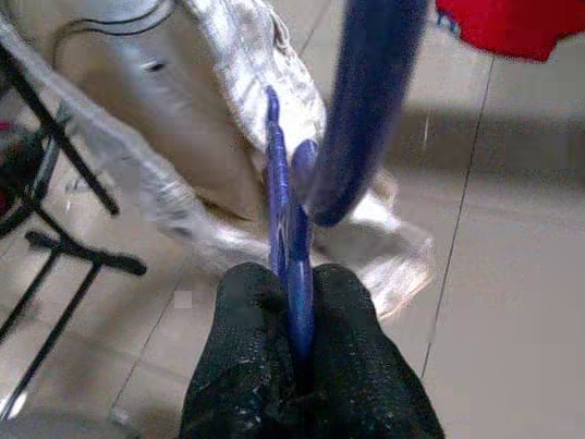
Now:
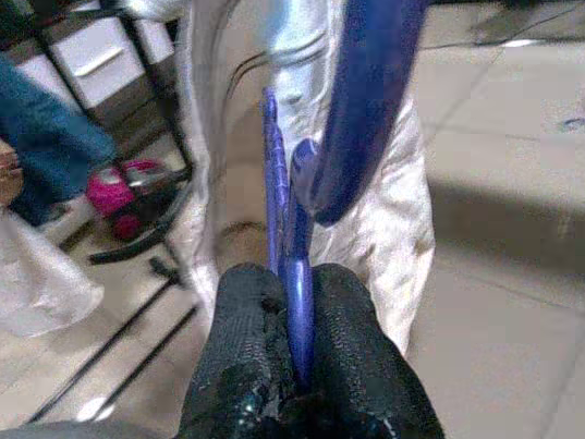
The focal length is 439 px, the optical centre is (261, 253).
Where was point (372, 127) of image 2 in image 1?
on the gripper
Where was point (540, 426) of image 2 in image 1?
[433, 307]
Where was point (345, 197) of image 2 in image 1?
on the gripper
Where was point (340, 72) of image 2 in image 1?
on the gripper
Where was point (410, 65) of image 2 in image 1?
on the gripper
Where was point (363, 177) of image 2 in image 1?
on the gripper
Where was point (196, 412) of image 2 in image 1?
on the gripper
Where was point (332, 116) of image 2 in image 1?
on the gripper
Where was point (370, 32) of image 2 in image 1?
on the gripper
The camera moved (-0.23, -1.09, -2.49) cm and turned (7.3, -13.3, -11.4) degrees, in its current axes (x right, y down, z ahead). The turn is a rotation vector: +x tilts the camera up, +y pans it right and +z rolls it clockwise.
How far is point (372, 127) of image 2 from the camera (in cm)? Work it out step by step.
In image 1: it moves with the camera, so can't triangulate
Estimated depth ≈ 5.0 cm
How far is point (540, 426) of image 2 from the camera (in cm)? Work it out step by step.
In image 1: (433, 307)
Lens distortion: small
With the camera's turn undone = (433, 307) rotated by (-7.3, 13.3, 11.4) degrees = (549, 426)
Parallax in x = 549 - 540 = 9 px, too small to triangulate
Estimated depth ≈ 73.7 cm
